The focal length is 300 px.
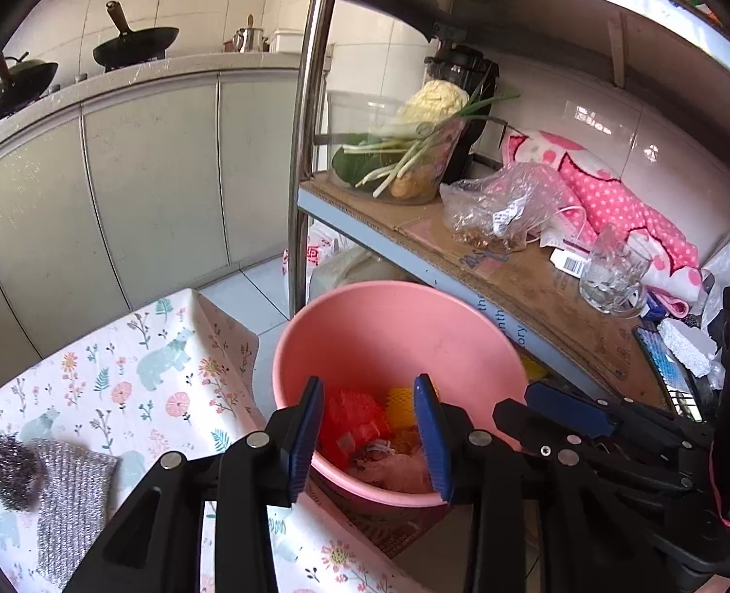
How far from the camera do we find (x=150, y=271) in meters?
0.763

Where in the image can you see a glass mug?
[612, 280]

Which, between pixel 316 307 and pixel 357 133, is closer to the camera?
pixel 316 307

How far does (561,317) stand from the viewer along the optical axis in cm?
27.5

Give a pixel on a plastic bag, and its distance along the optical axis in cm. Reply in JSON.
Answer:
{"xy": [500, 212], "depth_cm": 30.5}

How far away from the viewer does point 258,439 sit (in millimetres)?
80

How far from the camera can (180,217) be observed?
761 millimetres

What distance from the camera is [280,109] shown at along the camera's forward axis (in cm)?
79.4

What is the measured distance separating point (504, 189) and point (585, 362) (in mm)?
214

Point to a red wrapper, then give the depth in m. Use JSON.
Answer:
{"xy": [349, 416], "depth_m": 0.325}

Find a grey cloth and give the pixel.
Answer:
[72,494]

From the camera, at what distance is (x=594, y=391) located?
0.240m

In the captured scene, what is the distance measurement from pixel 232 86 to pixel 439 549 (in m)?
1.148

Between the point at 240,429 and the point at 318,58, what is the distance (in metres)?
0.489

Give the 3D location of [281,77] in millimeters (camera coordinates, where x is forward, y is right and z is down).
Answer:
(721, -258, -679)

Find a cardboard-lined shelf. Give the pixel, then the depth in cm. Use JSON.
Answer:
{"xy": [519, 280], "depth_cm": 31.3}

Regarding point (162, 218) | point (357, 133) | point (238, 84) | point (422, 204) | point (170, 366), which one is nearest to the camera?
point (170, 366)

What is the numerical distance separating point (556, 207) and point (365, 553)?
0.378 metres

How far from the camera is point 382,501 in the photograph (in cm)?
15.5

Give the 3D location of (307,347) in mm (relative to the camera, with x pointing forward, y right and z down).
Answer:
(275, -54, 47)

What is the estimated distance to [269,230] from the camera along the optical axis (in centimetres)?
105.8

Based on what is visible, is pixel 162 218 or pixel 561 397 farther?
pixel 162 218

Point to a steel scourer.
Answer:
[13,469]
